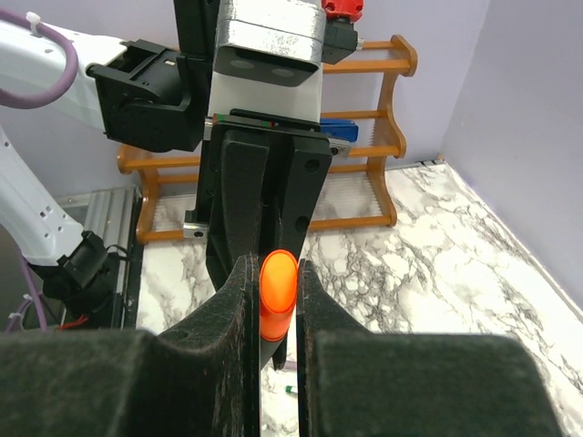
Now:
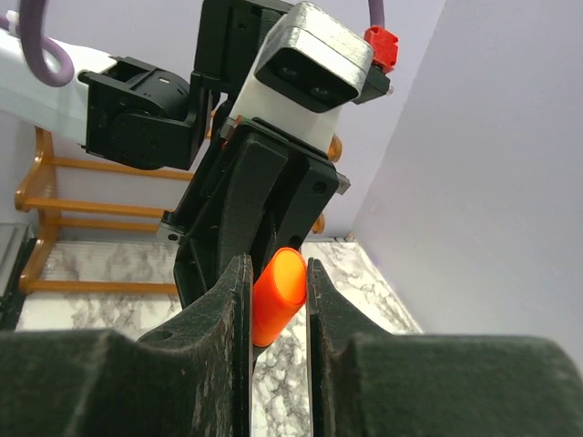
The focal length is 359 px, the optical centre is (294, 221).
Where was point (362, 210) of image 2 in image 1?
[450, 128]
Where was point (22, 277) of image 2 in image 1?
[137, 230]
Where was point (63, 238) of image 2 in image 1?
[164, 194]
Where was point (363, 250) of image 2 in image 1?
[454, 172]
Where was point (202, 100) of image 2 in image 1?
moved
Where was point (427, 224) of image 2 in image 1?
[530, 130]
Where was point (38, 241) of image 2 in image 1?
[144, 199]
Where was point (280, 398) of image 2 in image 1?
[374, 322]
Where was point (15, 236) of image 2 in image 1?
[126, 197]
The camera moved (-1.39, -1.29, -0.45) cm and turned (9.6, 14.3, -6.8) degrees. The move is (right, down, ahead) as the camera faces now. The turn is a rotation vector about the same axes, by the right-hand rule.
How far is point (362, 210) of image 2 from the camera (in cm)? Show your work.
In image 1: (450, 128)
Lens distortion: small
Without the rotation = (450, 128) rotated by (-9.6, -14.3, 6.8) degrees = (355, 207)
Shift in x = 355 − 362 = -7 px, too small to triangulate
Estimated depth ≈ 95.8 cm
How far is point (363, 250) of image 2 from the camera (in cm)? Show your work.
In image 1: (454, 172)
Lens distortion: small
Without the rotation = (454, 172) rotated by (-9.6, -14.3, 6.8) degrees = (356, 247)
Shift in x = 356 − 363 = -7 px, too small to triangulate
Estimated depth ≈ 84.3 cm
